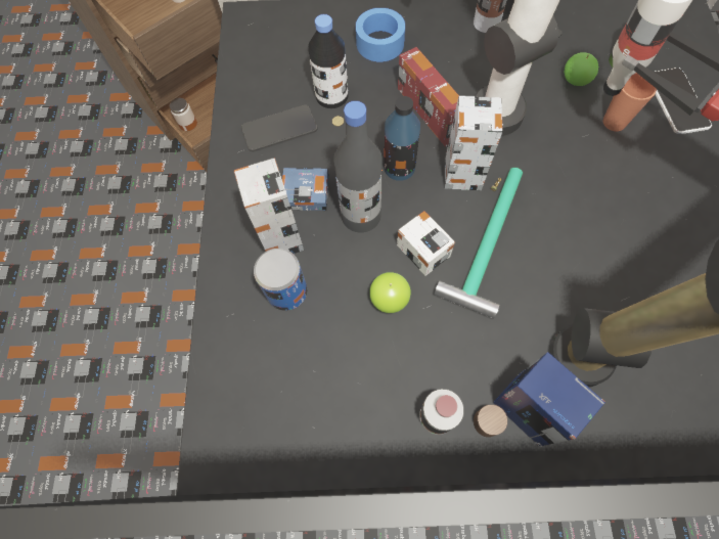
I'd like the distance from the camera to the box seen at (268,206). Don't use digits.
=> Seventy-eight centimetres
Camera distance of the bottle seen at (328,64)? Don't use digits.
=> Ninety-seven centimetres
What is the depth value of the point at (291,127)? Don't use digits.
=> One hundred six centimetres
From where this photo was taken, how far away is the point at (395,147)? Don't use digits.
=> Ninety-two centimetres
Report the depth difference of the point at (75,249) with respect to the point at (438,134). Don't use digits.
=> Seventy-four centimetres
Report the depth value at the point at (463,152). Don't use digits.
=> Eighty-nine centimetres
